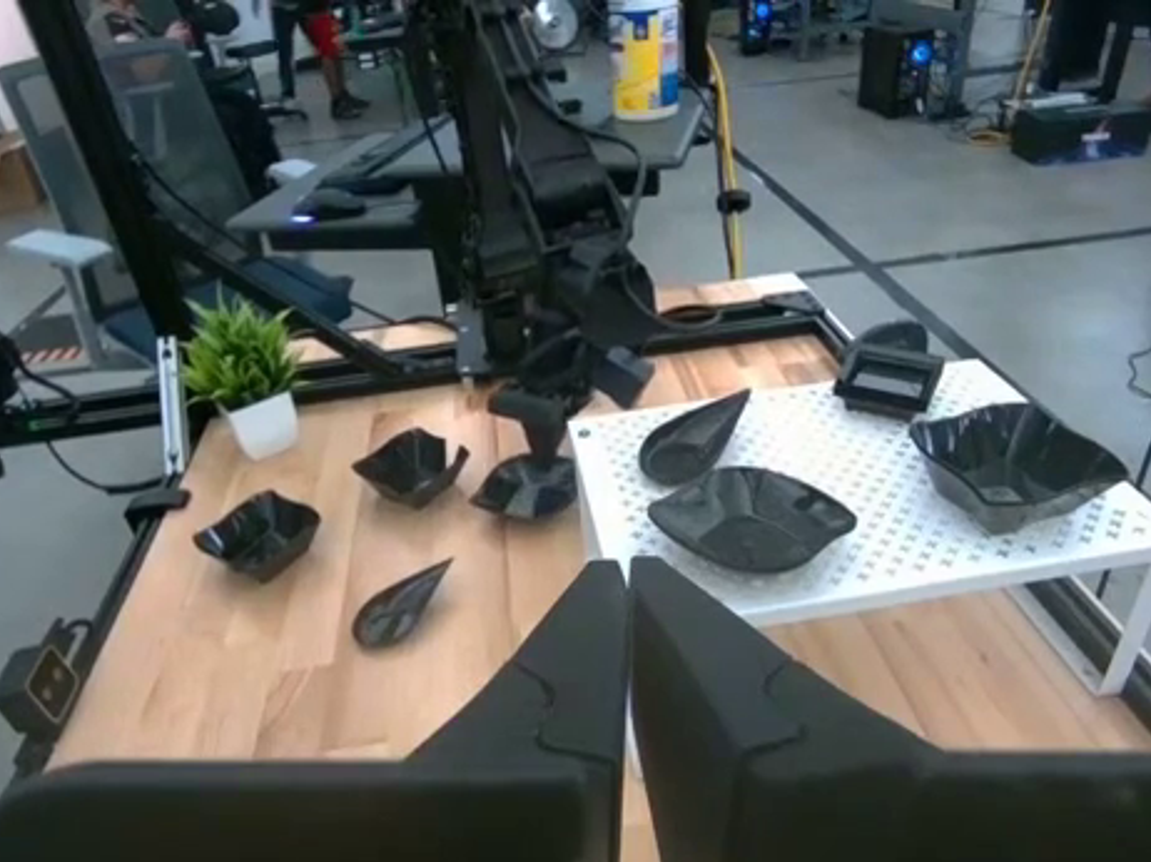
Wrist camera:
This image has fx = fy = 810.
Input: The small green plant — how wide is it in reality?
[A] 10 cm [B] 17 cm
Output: [A] 10 cm
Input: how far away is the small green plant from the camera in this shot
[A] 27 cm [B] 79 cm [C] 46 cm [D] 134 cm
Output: [B] 79 cm
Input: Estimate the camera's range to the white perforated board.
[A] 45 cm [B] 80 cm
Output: [A] 45 cm
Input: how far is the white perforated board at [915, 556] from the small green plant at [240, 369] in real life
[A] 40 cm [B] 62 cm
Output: [B] 62 cm
